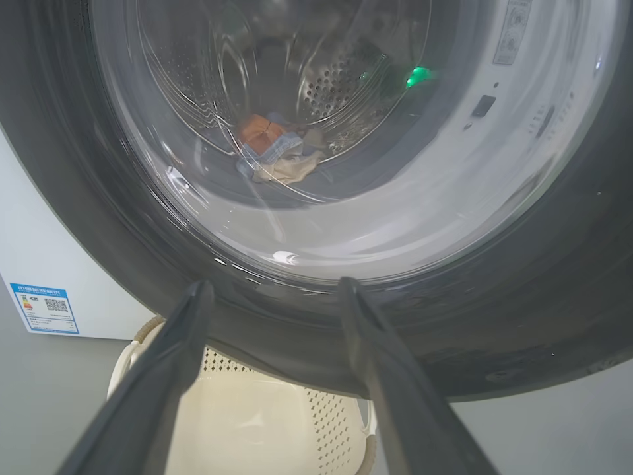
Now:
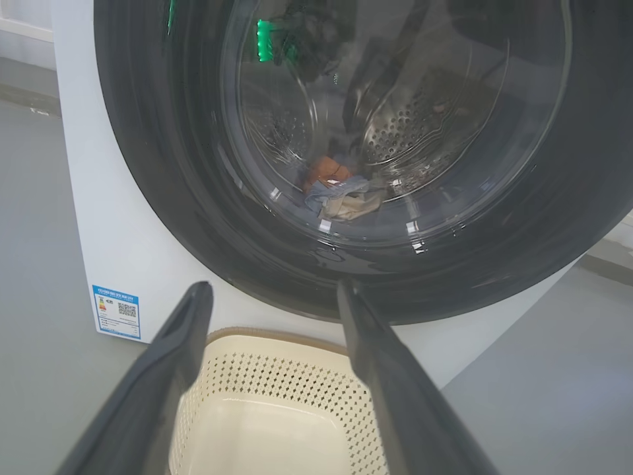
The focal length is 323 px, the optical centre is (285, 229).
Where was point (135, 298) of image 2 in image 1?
[62, 292]
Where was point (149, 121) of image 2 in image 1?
[28, 86]
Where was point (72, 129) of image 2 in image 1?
out of view
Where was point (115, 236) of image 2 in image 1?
[23, 227]
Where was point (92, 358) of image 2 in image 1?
[27, 360]
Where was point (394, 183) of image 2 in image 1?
[332, 144]
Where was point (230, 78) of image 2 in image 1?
[125, 29]
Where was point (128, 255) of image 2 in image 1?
[42, 247]
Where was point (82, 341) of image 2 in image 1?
[13, 344]
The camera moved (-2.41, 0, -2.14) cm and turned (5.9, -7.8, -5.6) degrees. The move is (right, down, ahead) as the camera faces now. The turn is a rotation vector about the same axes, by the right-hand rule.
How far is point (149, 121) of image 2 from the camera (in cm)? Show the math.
In image 1: (28, 86)
Lens distortion: too large to triangulate
Estimated depth: about 27.1 cm
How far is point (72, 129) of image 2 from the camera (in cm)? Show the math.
In image 1: out of view, so can't triangulate
Estimated depth: about 30.9 cm
